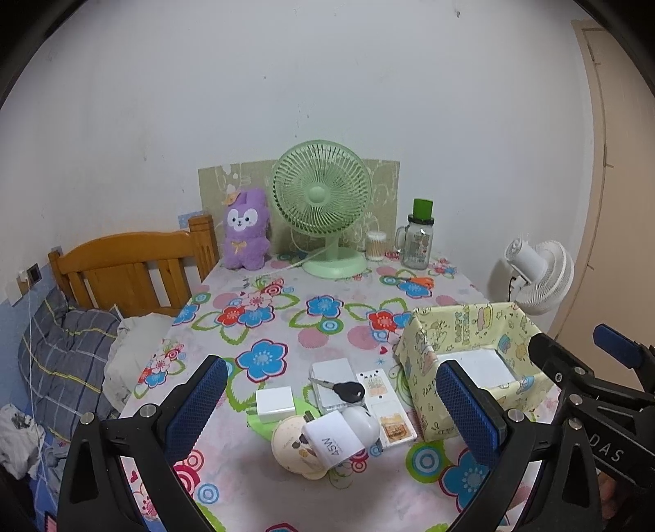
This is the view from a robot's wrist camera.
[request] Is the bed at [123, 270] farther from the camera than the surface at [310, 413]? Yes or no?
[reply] yes
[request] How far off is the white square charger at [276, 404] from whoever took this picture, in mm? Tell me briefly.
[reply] The camera is separated from the white square charger at [276, 404] by 271 millimetres.
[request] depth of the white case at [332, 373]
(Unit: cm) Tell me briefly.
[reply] The distance from the camera to the white case at [332, 373] is 32.2 centimetres.
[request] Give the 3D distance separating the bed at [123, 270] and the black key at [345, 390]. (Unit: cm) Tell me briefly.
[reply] The estimated distance from the black key at [345, 390] to the bed at [123, 270] is 90.1 centimetres.
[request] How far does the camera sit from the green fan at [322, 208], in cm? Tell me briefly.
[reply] Measured from the camera, the green fan at [322, 208] is 49.9 centimetres away.
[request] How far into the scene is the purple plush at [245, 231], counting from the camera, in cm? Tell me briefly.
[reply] The purple plush at [245, 231] sits 62.7 centimetres from the camera.
